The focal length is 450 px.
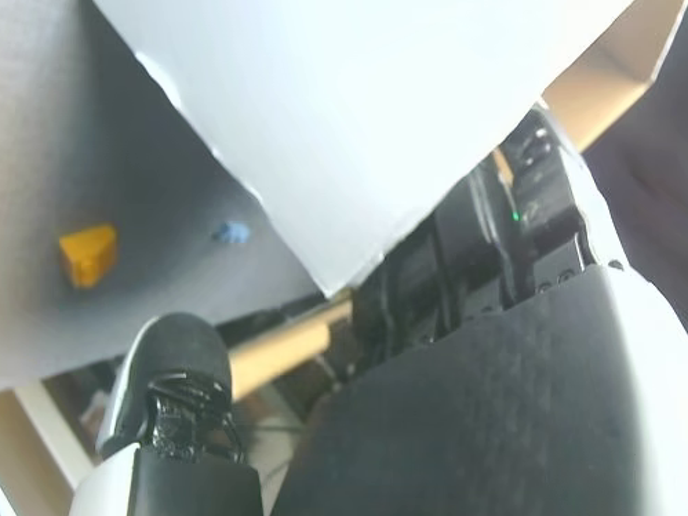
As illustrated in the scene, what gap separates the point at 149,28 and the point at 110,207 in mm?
170

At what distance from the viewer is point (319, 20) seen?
134mm

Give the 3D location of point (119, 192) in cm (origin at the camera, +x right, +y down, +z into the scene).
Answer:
(-14.0, -4.1, 30.6)

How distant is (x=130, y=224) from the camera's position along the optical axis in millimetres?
336

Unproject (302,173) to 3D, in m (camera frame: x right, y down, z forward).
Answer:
(-0.012, -0.026, 0.140)

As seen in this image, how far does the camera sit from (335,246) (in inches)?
5.35

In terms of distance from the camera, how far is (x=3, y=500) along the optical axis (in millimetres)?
532

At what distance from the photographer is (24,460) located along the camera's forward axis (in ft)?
1.878

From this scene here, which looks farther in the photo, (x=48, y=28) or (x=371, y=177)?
(x=48, y=28)

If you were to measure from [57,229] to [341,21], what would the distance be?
24.7cm

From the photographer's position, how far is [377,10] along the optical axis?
0.123 m

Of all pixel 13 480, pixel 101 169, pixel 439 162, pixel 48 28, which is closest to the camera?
pixel 439 162

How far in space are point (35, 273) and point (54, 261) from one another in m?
0.014

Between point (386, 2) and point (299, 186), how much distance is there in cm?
5.6

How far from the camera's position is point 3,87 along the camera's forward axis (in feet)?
0.690

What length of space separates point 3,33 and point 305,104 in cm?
14.1

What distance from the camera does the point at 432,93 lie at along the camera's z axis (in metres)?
0.116

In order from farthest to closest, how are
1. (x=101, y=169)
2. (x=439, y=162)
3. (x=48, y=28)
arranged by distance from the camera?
(x=101, y=169) > (x=48, y=28) > (x=439, y=162)

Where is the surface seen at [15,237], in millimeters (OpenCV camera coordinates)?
(-187, -11, 283)

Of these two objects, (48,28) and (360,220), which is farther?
(48,28)

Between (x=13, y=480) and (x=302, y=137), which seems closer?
(x=302, y=137)

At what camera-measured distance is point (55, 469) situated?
582mm
